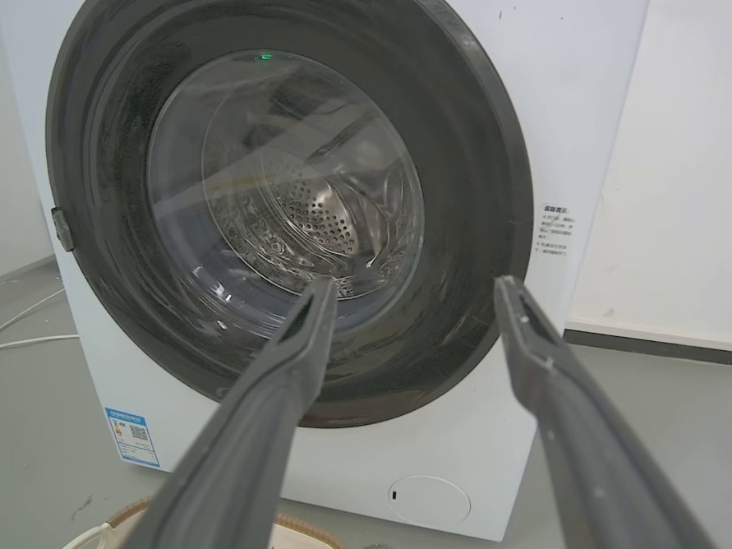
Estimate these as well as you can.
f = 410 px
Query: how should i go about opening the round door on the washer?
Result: pull its edge gently, opposite the hinge
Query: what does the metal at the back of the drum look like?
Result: it's shiny and dotted with lots of small round holes.
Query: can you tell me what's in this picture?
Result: two grey gripper fingers are reaching toward a white front-loading washing machine with a big dark round door, standing on a grey floor.
Query: Say the depth of the white wall panel at (707, 181). Give it in cm.
Result: Looks like 79.3cm.
